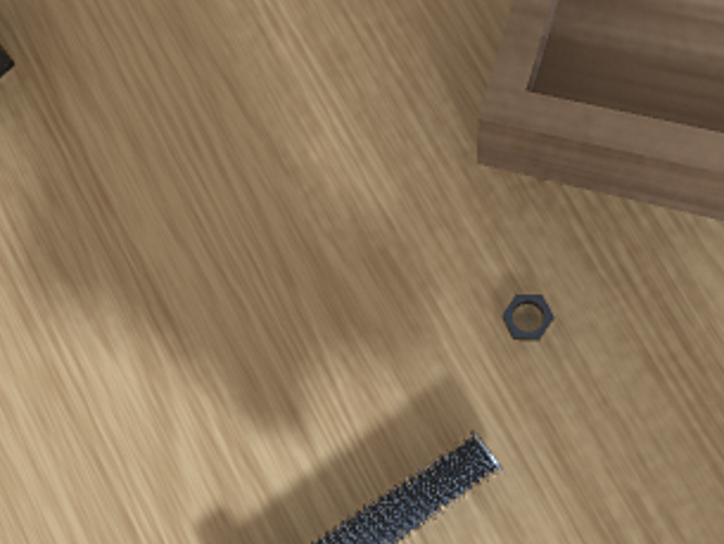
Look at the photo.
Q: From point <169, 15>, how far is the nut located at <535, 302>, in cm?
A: 11.5 cm
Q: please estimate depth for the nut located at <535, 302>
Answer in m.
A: 0.225 m
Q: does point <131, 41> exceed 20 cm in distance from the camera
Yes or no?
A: Yes
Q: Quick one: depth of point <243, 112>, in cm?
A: 24.5 cm
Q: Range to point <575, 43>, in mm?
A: 236 mm
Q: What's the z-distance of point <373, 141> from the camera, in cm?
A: 24.0 cm
